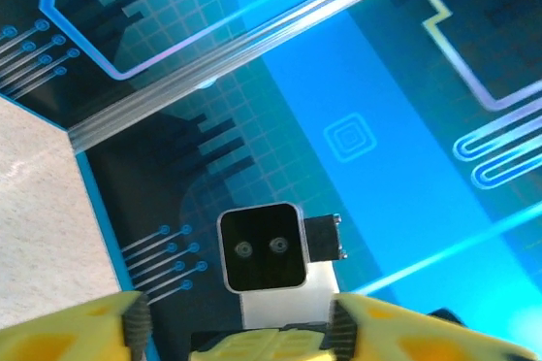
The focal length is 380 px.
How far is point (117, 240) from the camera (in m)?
0.739
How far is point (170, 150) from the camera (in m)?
0.759
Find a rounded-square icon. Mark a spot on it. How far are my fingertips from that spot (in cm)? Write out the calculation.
Where the fingertips would meet: pixel (236, 312), depth ≈ 9.3 cm
Rounded-square icon: pixel (349, 138), depth ≈ 68.7 cm
Forward = object depth − fingertip depth = 68.7 − 9.3 = 59.4 cm
Right of the fingertips ≈ 21.3 cm
Down from the fingertips ≈ -9.8 cm
Distance = √(forward² + right² + down²) = √(59.4² + 21.3² + (-9.8)²) = 63.9 cm
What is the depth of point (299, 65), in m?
0.740
